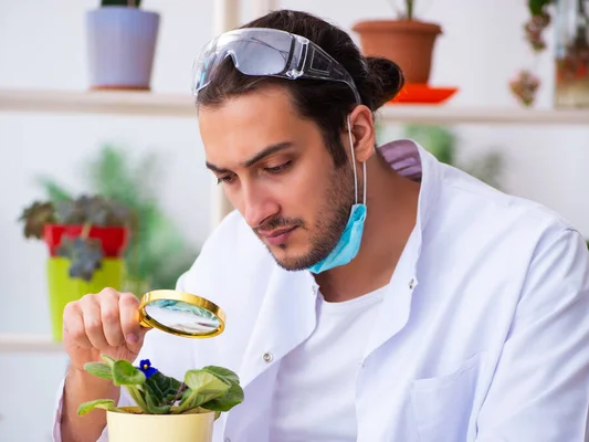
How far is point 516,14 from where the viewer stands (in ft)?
22.2

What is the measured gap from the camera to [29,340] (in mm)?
2330

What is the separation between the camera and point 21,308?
6610 millimetres

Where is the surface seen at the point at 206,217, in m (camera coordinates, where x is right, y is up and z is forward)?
(-0.58, 0.03, 6.62)

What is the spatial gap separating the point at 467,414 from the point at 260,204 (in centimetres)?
43

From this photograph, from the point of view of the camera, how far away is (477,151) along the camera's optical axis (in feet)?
20.7

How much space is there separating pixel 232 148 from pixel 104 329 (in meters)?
0.31

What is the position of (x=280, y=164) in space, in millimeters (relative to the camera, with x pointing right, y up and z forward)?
(-20, 81, 1435)

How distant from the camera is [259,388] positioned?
157 cm

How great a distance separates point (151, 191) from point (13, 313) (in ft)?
3.96

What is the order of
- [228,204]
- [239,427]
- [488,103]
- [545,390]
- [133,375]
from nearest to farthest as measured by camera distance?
[133,375]
[545,390]
[239,427]
[228,204]
[488,103]

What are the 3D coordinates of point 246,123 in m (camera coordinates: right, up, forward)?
(-0.07, 0.14, 1.41)

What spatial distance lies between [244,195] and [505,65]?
5429mm

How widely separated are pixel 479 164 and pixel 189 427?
542 cm

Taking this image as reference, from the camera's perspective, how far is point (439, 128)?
20.2ft

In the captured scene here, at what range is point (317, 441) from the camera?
1553 millimetres

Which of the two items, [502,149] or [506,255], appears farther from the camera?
[502,149]

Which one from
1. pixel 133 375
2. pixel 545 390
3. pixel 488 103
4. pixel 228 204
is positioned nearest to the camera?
pixel 133 375

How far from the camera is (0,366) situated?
6169 millimetres

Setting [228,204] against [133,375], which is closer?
[133,375]

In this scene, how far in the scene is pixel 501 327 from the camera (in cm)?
143

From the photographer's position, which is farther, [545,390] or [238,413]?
[238,413]

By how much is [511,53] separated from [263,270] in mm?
5275
